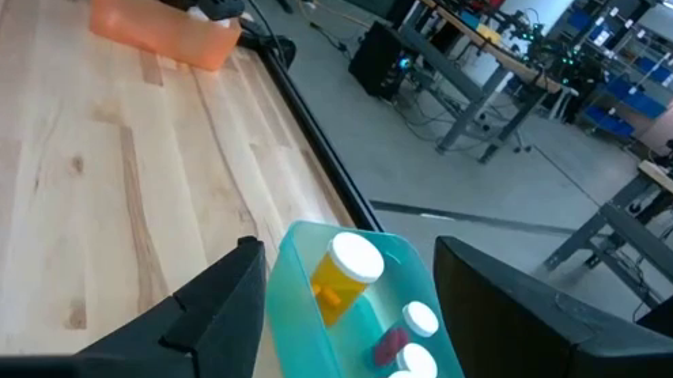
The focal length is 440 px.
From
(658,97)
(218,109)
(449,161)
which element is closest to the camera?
(218,109)

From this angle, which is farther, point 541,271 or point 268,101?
point 541,271

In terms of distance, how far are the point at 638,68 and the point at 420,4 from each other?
2.98 metres

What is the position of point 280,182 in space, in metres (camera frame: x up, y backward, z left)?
(0.007, -0.482, 0.061)

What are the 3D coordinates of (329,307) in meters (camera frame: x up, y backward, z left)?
(-0.095, -0.356, 0.006)

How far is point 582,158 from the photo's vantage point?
5033 millimetres

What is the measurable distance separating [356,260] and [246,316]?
0.26 meters

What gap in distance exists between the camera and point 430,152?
10.711 feet

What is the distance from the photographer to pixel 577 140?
530.3cm

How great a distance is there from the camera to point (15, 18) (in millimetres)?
465

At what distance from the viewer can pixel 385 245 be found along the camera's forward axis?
15.28 inches

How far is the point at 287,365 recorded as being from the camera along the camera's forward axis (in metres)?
0.30

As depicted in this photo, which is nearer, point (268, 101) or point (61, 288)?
point (61, 288)

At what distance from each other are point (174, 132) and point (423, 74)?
355.0 centimetres

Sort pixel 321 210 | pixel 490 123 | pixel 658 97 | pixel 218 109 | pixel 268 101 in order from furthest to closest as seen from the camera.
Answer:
pixel 658 97 → pixel 490 123 → pixel 268 101 → pixel 218 109 → pixel 321 210

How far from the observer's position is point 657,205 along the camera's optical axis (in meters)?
2.59

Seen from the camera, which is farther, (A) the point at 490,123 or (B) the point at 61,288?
(A) the point at 490,123

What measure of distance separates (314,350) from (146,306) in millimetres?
116

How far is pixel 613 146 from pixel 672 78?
35.28 inches

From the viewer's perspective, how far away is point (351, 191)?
51.4 centimetres

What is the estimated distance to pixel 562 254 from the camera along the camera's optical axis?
275.1 cm

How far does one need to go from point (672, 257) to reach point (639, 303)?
756 millimetres

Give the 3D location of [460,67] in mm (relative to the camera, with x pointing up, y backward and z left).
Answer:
(961, -3540, -973)
